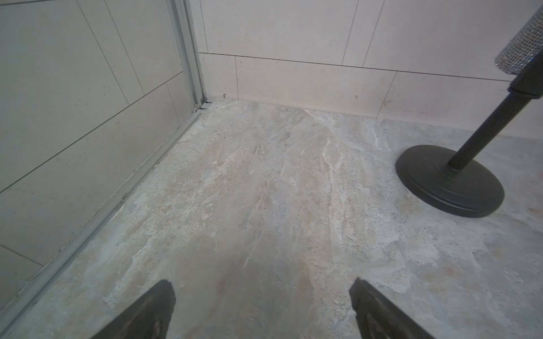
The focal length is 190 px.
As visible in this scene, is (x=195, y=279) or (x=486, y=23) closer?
(x=195, y=279)

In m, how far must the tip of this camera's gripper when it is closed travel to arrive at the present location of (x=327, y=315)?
0.11

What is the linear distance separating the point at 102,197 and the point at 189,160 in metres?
0.13

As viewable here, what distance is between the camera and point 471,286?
0.18 m

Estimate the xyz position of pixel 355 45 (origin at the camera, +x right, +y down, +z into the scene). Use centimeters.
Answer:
(15.8, -21.2, 32.5)

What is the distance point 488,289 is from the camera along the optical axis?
0.18 m

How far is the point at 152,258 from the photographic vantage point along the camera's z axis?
0.19 meters

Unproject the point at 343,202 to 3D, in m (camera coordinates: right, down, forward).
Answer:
(0.101, 0.030, 0.242)

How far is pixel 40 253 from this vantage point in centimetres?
21.0

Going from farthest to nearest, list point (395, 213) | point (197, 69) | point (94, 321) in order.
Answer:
point (197, 69) > point (395, 213) > point (94, 321)

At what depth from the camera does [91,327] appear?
0.15 meters

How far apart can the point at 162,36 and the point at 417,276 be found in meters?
0.49

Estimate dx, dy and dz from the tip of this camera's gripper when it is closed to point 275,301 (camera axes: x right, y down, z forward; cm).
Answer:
(1.0, 5.3, 7.4)

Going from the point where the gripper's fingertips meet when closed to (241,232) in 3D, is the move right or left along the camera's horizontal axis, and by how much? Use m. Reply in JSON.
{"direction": "left", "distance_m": 0.026}

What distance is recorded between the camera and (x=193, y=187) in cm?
25.9

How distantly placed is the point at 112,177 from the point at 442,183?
1.500 ft

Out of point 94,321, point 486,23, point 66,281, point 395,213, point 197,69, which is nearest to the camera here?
point 94,321

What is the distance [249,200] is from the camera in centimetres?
24.3

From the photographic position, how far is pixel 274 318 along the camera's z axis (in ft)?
0.53

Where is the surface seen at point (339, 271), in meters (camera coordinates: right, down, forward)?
(0.074, 0.086, 0.187)

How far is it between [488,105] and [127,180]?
24.15 inches

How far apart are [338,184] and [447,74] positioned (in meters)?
0.27

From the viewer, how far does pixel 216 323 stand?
158 millimetres

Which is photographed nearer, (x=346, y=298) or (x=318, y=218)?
(x=346, y=298)

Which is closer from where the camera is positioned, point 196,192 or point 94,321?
point 94,321

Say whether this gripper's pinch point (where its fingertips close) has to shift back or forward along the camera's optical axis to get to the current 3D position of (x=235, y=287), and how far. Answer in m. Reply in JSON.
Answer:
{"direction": "forward", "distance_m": 0.081}

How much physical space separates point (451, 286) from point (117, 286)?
31.2 cm
